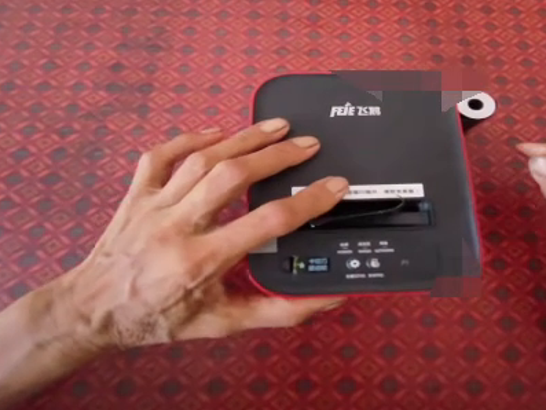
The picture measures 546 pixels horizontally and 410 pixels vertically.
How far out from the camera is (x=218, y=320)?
0.25 meters

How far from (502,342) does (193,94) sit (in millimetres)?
331

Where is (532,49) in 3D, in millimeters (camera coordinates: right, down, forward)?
(232, -180, 340)

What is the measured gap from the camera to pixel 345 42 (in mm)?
352

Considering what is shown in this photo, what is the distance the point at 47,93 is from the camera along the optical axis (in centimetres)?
36.6

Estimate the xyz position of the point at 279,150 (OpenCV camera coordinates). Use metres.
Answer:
(0.003, -0.036, 0.222)

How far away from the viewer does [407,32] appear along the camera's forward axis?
1.146 feet

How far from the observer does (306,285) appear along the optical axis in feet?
0.78

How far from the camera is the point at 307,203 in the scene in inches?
8.58

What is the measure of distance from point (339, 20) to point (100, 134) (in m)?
0.24

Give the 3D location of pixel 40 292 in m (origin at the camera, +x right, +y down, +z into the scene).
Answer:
(-0.113, 0.053, 0.259)

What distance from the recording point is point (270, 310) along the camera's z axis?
25.0 centimetres

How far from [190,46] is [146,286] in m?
0.26

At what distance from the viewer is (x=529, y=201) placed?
0.767ft

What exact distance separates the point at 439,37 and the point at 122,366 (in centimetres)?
40.1

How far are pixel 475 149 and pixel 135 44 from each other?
1.016 feet

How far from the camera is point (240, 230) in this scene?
0.694 feet
